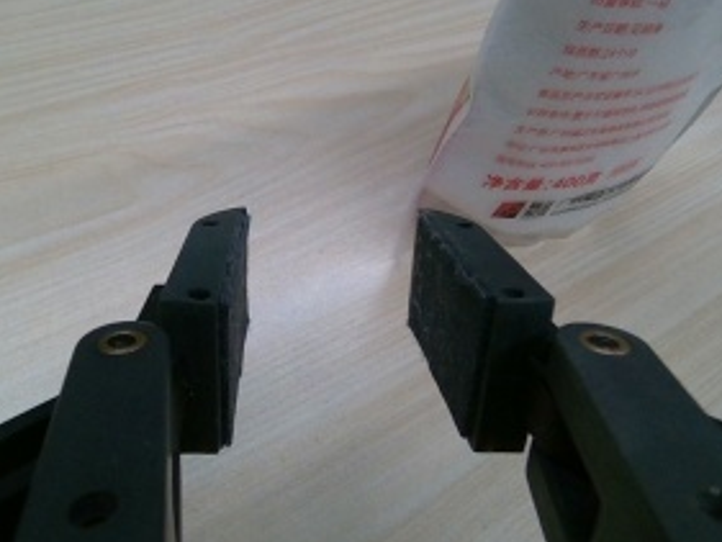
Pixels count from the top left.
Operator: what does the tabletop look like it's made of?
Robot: light wood or wood-look laminate
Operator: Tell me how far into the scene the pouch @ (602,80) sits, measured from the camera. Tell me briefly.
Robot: Close to 14.0 cm.
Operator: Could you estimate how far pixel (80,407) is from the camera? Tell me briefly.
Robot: Maybe 6.0 cm.
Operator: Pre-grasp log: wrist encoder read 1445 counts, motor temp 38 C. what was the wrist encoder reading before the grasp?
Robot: 1445 counts
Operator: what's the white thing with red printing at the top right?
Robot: a plastic package or bag
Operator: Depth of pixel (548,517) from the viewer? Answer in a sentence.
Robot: The camera is 7.6 cm from pixel (548,517).
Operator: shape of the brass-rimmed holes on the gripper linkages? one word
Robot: round
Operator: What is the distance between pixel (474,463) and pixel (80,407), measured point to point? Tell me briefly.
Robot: 11.7 cm or so.
